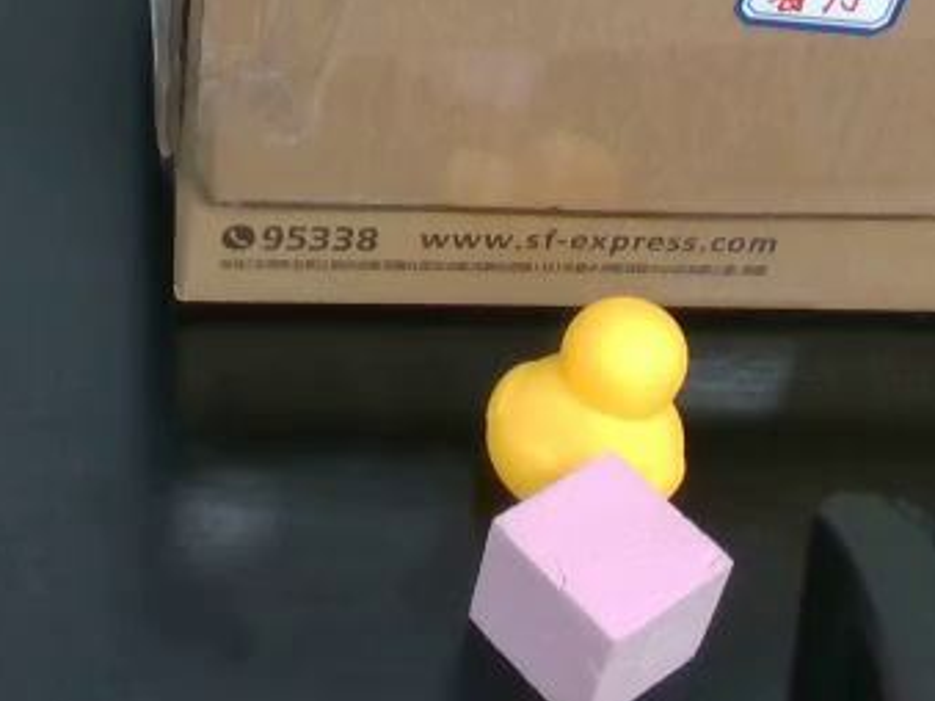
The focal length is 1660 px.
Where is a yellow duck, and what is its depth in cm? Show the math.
Location: (583, 404)
Endpoints: (492, 398), (674, 398)
Size in pixels = 674 - 492 = 182 px
Actual size ~ 4.4 cm
Depth = focal length * actual size / size in pixels = 1660 * 4.4 / 182 = 40.1 cm
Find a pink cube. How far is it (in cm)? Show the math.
Location: (602, 586)
Endpoints: (521, 505), (676, 670)
Size in pixels = sqrt((676 - 521)**2 + (670 - 505)**2) = 226 px
Actual size ~ 5.1 cm
Depth = focal length * actual size / size in pixels = 1660 * 5.1 / 226 = 37.5 cm
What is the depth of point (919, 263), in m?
0.450
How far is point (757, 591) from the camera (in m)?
0.391
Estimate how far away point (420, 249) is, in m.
0.429
